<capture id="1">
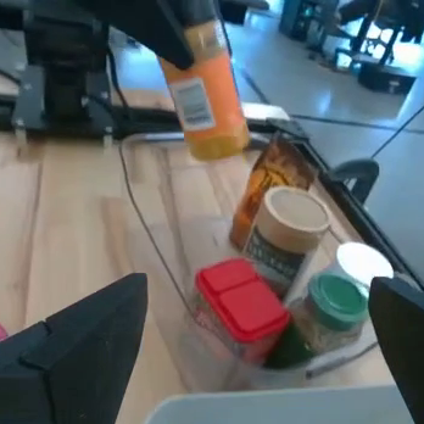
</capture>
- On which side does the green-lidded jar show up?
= right
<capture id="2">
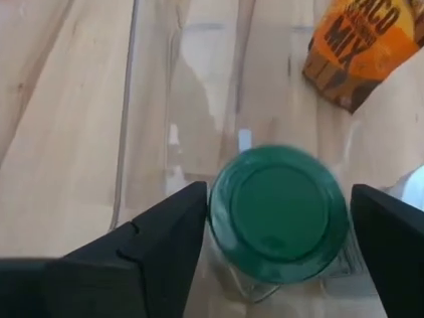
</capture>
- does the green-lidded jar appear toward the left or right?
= right
